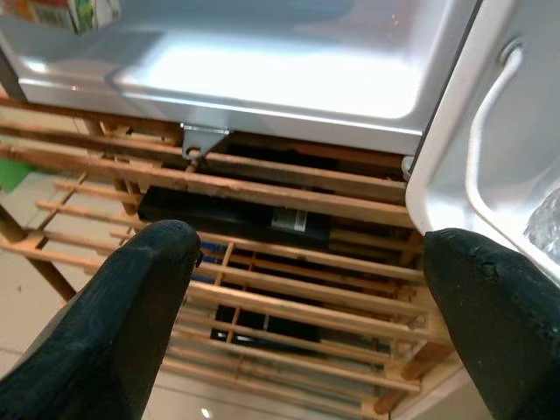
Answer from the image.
Question: Compare the surface at (506,288) with the surface at (351,124): which one is closer to the camera? Answer in a sentence.
Answer: I'd say the surface at (506,288).

Question: the surface at (491,37) vs the surface at (170,226), which is further away
Answer in a sentence.
Answer: I think the surface at (491,37).

Question: Say the depth of the surface at (435,298). Measure in meters. Answer in a sentence.
Answer: It's roughly 0.099 m from the lens.

Question: Quick check: how far is the surface at (506,288) from the surface at (427,242), in meters? Tell me briefly.
Answer: ~0.034 m

Question: Tell me the distance from the viewpoint to the surface at (238,340). Measure in meters. Tell me briefly.
Answer: Maybe 0.681 m.

Question: What's the z-distance of the surface at (427,242) from the camera, in meters? Answer in a sentence.
Answer: The surface at (427,242) sits about 0.100 m away.

